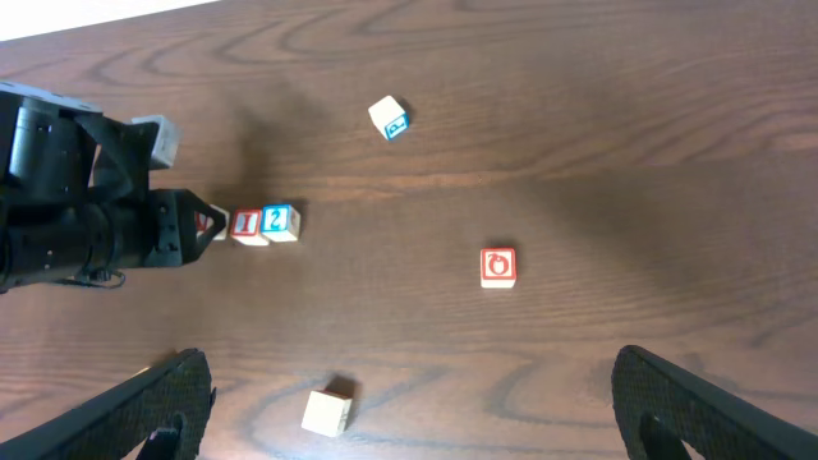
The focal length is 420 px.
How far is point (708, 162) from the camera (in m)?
0.406
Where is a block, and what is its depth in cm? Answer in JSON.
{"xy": [499, 257], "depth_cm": 37.8}
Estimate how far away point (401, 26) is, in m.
0.529
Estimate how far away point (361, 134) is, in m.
0.483
